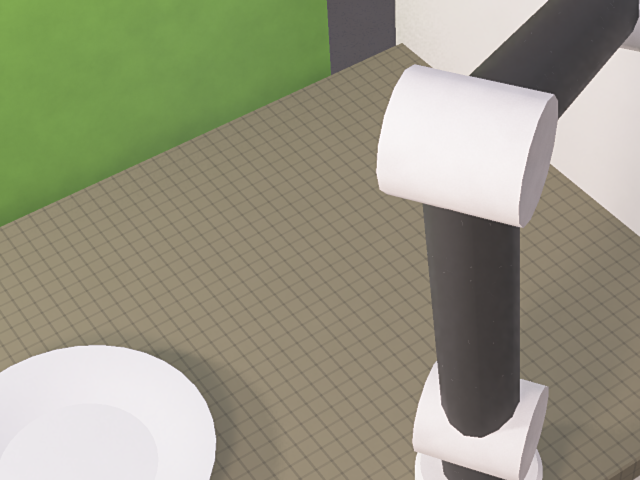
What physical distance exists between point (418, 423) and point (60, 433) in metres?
0.333

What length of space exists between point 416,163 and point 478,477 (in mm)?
379

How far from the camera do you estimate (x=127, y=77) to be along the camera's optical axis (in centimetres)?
161.0

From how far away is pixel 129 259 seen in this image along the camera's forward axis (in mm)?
1338

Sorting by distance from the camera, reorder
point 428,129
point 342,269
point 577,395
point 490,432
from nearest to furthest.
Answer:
1. point 428,129
2. point 490,432
3. point 577,395
4. point 342,269

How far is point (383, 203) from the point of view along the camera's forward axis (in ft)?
4.512

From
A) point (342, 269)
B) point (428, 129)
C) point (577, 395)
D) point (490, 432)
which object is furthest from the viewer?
point (342, 269)

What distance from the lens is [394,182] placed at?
0.789 metres

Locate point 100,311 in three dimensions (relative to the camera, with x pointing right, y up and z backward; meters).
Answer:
(-0.205, -0.067, -1.292)

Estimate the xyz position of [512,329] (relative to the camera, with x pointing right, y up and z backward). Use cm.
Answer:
(12.9, -6.0, -92.4)

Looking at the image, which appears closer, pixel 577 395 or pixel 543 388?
pixel 543 388

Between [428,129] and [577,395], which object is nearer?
[428,129]

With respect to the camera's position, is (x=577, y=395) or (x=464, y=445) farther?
(x=577, y=395)

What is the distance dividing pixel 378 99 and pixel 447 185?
72.8cm

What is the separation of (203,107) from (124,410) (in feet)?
1.949

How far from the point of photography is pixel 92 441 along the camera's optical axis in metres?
1.180

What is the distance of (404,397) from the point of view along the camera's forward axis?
120.1cm

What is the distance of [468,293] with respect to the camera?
87.1cm

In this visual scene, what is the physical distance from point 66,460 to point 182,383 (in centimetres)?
11.7

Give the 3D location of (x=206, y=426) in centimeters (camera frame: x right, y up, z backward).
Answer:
(-9.6, -15.7, -116.3)

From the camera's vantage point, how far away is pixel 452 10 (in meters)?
1.437

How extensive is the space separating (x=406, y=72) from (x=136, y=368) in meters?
0.522

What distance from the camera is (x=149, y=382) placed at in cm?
120.9
